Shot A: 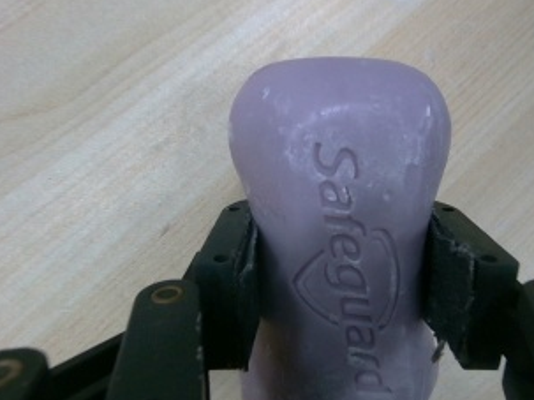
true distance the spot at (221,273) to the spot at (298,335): 2 cm
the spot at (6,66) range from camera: 13 cm
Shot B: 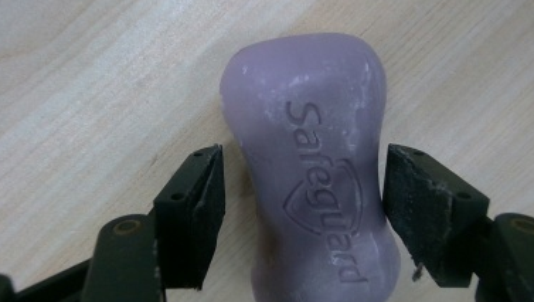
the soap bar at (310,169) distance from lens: 8 cm
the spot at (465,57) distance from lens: 12 cm
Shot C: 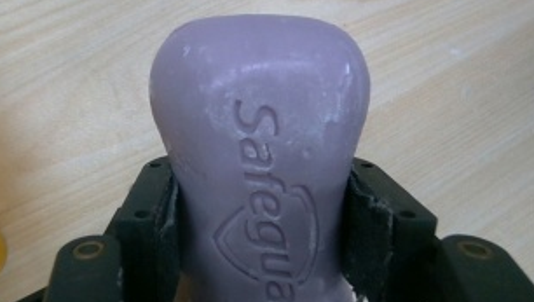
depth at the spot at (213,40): 7 cm
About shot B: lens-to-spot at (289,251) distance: 9 cm
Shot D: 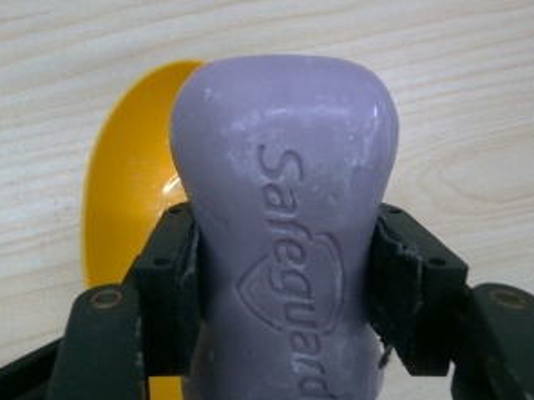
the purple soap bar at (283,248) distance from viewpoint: 7 cm
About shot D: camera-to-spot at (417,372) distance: 7 cm
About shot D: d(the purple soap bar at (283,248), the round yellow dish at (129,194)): 9 cm
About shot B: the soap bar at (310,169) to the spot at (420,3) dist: 9 cm
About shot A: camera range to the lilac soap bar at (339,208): 7 cm
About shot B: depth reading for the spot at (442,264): 7 cm
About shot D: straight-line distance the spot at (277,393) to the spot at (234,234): 3 cm
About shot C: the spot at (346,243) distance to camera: 9 cm
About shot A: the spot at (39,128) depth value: 13 cm
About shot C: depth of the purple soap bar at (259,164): 7 cm
